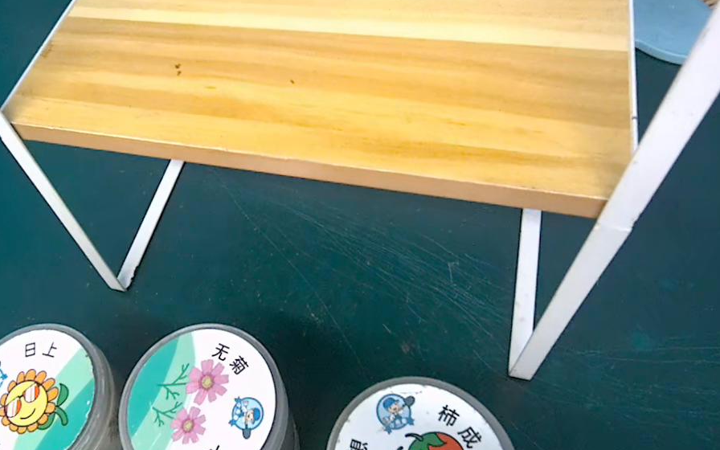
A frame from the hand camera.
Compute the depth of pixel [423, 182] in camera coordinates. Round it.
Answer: Pixel [423, 182] sits about 24 cm away.
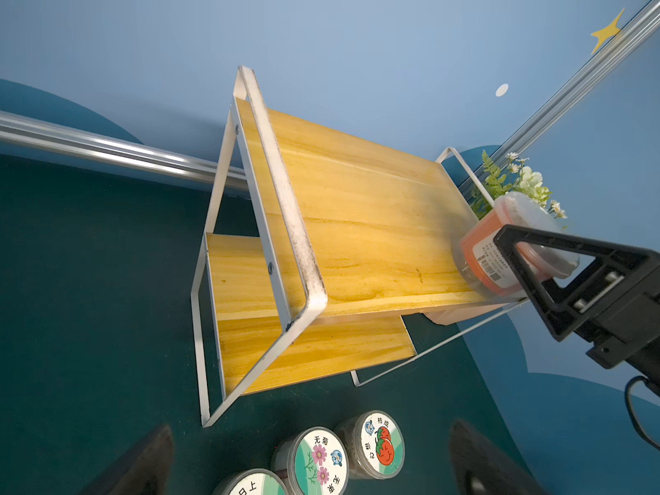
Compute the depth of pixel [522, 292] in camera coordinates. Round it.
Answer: Pixel [522, 292] sits about 25 cm away.
